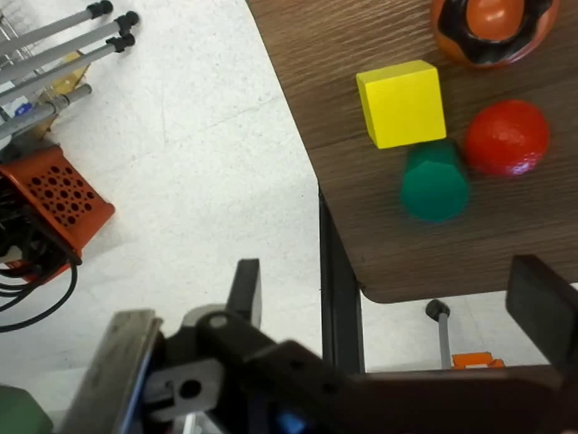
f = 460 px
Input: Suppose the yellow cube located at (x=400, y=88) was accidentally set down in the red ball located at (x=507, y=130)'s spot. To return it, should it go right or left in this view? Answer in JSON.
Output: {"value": "left"}
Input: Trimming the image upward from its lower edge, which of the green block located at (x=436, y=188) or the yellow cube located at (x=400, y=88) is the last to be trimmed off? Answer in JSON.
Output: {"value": "the yellow cube"}
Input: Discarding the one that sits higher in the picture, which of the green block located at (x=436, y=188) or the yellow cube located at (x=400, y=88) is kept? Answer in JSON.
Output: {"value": "the green block"}
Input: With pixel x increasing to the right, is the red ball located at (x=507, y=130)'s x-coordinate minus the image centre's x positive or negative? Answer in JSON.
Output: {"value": "positive"}
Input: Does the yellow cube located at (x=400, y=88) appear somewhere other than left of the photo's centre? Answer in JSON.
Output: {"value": "yes"}
